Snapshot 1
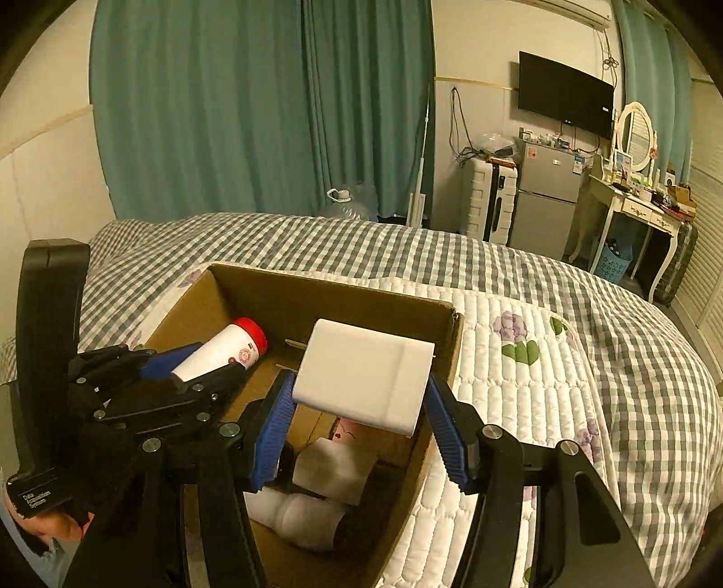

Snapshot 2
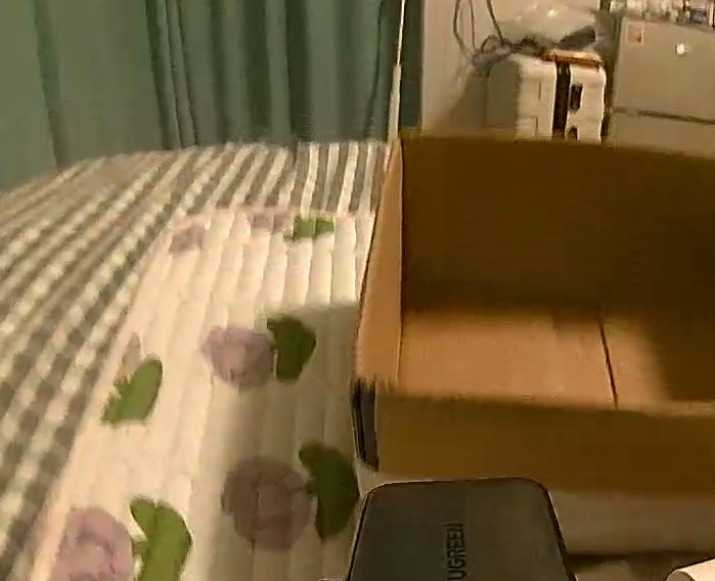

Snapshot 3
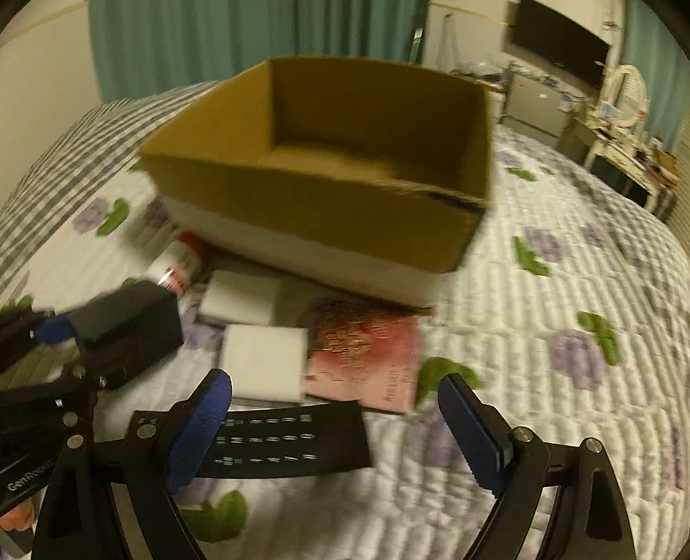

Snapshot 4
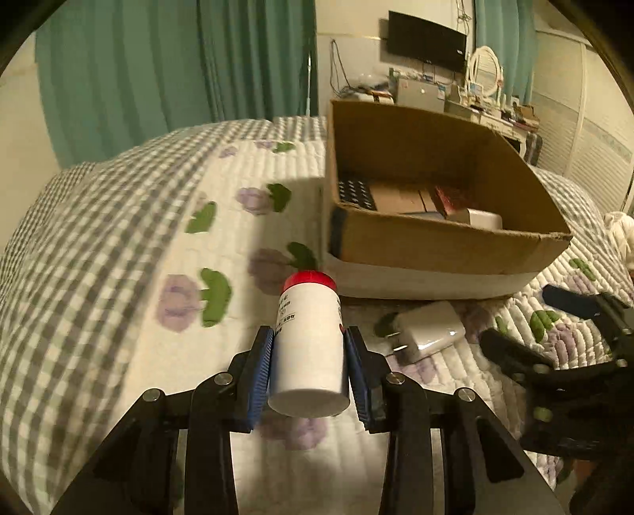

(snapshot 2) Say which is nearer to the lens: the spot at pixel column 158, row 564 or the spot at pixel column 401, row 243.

spot at pixel column 158, row 564

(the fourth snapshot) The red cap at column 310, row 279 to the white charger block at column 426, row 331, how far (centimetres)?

10.7

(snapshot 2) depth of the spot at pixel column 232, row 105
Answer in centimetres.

217.5

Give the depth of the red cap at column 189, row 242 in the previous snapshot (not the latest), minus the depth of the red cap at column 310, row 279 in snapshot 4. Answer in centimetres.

6.1

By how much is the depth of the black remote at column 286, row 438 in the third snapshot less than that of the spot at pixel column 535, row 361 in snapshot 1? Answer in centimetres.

11.3

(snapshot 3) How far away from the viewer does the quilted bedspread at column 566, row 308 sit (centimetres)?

16.3

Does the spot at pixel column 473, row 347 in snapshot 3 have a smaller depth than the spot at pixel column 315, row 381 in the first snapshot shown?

No.

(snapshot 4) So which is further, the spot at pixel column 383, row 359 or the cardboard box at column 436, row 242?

cardboard box at column 436, row 242

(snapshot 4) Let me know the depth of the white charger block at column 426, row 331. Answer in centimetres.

17.1

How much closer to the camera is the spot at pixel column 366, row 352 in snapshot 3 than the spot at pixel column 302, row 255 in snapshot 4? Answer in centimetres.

5.2

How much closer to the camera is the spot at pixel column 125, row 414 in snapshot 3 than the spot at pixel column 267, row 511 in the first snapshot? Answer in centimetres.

2.4

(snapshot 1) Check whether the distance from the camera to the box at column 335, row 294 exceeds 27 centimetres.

No.

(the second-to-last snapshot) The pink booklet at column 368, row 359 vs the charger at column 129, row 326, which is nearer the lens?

charger

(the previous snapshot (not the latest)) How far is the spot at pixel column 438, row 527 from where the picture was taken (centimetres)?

9.7

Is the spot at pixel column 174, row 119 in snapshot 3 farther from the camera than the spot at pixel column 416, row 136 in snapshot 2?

No.

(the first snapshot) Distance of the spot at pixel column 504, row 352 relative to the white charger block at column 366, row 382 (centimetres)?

21.5

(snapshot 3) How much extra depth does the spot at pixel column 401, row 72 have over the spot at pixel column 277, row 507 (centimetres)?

8.9

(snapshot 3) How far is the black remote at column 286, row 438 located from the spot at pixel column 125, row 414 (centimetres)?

11.5

